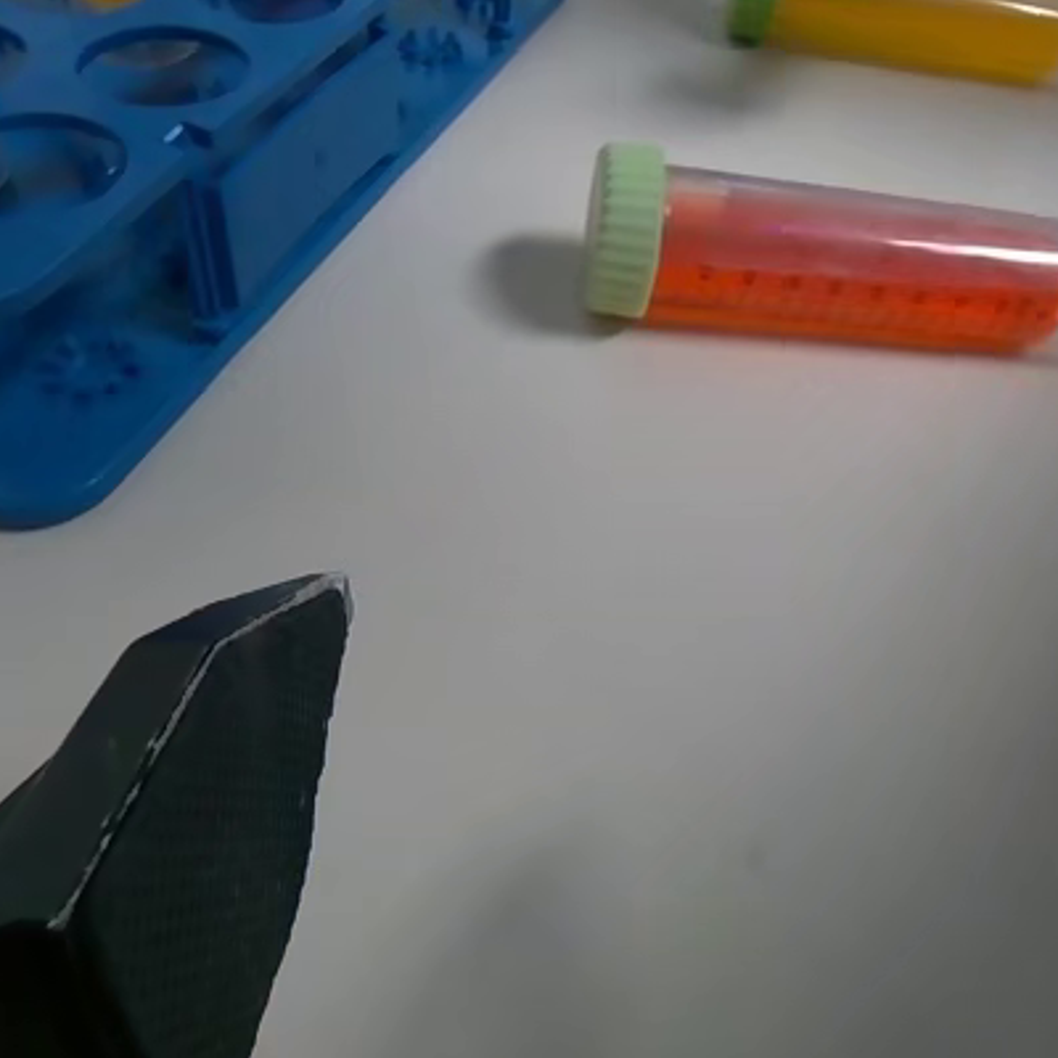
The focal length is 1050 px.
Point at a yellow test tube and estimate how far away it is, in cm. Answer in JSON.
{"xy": [942, 19], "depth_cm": 30.7}
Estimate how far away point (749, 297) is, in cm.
21.4
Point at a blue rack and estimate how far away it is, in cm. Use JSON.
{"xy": [30, 239], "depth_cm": 15.1}
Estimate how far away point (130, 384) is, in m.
0.188
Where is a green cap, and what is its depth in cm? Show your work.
Pixel: (630, 178)
Opposite edges: (615, 314), (635, 143)
Size in the image = √((635 − 615)² + (314 − 143)²) = 172 px
Physical size ≈ 3.4 cm
Distance from the camera = focal length × physical size ÷ size in the image = 1050 × 3.4 ÷ 172 = 20.8 cm
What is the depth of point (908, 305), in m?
0.217
